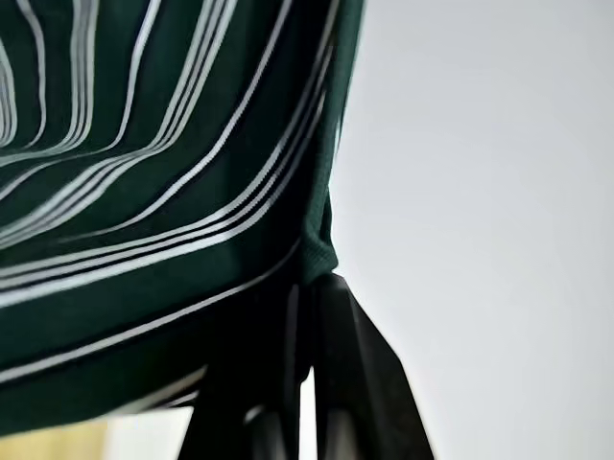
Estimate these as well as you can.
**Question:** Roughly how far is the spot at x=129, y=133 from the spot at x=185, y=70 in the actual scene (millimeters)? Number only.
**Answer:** 48

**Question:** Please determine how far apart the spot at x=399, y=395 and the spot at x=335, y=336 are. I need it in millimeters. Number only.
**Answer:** 17

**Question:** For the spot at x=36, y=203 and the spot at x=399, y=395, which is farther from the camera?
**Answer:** spot at x=36, y=203

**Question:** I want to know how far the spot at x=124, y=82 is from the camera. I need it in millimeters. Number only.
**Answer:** 168

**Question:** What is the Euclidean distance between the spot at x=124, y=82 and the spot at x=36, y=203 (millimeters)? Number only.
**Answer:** 82

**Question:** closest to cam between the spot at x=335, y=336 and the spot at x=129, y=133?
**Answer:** spot at x=335, y=336

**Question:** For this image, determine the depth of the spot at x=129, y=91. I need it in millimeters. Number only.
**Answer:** 168

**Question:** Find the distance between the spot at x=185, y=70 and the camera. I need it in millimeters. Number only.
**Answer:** 163

